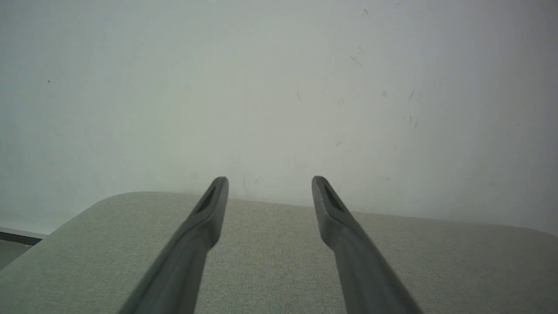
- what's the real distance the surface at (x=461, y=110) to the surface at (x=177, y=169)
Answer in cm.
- 75.0 cm.
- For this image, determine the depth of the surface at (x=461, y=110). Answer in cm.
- 51.6 cm.
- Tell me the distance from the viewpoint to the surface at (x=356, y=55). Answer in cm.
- 48.9 cm.
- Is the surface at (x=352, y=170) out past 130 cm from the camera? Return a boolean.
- False
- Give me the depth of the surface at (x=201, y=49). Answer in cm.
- 50.2 cm.
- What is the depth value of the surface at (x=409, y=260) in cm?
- 32.5 cm.
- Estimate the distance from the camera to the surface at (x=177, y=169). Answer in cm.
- 60.3 cm.
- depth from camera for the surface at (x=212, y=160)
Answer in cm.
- 58.9 cm.
